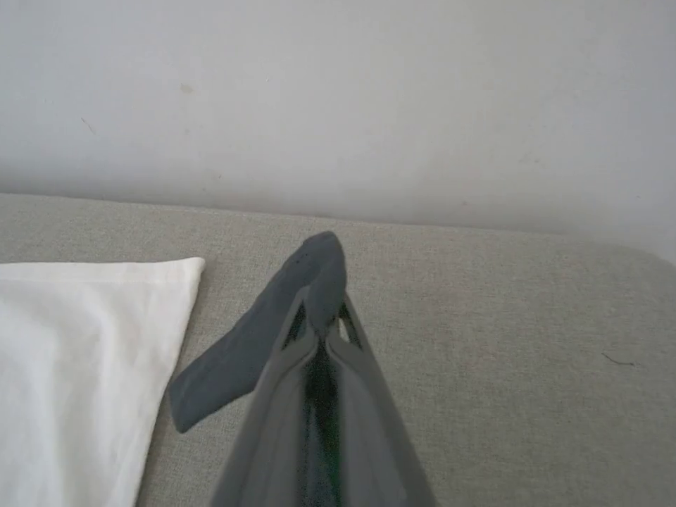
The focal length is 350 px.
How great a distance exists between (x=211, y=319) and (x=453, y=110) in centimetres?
24.2

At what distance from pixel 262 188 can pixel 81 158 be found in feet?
0.683

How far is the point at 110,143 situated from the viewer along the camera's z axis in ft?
1.151

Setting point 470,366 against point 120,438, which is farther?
point 470,366

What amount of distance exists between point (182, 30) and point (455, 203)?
293 mm

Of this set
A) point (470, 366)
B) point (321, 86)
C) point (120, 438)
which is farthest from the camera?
point (321, 86)

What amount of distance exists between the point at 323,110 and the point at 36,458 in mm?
302

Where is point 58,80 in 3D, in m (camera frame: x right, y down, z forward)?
(-0.245, -0.152, 0.286)

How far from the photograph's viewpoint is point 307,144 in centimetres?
32.7

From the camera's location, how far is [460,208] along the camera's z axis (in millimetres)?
382

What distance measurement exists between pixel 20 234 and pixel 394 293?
12.38 inches

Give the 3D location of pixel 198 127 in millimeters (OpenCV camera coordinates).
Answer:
(-131, -118, 321)

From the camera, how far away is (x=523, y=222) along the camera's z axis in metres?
0.392

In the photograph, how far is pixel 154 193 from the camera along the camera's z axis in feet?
1.366

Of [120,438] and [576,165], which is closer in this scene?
[120,438]

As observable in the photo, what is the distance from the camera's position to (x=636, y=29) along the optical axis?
21.3cm

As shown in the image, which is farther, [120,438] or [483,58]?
[483,58]

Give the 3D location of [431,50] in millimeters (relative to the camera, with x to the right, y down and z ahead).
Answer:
(63, -139, 238)

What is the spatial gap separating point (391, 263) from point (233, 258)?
12.3 cm

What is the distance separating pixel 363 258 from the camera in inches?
10.83

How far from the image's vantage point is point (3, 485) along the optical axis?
171 mm

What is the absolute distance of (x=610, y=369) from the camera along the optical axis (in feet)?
0.764

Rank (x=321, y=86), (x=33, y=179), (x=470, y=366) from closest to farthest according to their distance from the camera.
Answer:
(x=470, y=366)
(x=321, y=86)
(x=33, y=179)
